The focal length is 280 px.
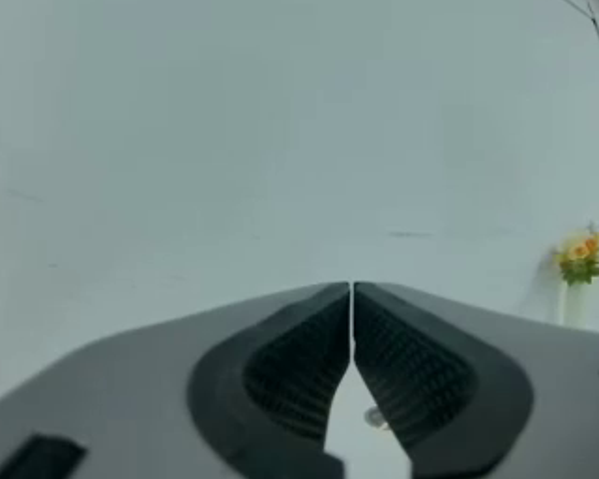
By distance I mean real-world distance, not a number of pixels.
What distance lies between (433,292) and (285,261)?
30.9cm

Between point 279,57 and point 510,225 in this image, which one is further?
point 510,225

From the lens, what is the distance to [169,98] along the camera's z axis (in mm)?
450

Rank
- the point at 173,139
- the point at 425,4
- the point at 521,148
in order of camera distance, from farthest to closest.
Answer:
the point at 521,148
the point at 425,4
the point at 173,139

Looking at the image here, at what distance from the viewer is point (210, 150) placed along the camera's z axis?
470mm

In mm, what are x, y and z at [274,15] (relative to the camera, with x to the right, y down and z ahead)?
(-69, -449, 462)

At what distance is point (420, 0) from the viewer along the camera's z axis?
509 millimetres

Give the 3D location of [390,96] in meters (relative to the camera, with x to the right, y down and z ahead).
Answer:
(0.188, -0.295, 0.516)

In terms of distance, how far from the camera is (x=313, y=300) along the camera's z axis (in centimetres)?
10.6

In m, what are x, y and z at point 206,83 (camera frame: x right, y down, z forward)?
(-0.180, -0.273, 0.457)

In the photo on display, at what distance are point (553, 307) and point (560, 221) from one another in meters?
0.250

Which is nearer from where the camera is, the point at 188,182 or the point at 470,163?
the point at 188,182

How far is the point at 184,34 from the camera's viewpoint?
44.0cm

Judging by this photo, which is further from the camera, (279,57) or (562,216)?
(562,216)

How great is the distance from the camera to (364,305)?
10.7cm

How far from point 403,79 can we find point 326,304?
59.3cm

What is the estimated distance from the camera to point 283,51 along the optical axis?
47.2cm

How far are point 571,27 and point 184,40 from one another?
1.488 meters

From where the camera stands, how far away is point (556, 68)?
1.993 ft

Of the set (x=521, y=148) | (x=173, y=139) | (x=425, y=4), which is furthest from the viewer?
(x=521, y=148)

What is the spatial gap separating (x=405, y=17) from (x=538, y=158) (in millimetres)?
545

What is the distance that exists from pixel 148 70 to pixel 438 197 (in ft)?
2.076

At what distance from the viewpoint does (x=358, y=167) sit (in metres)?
0.515
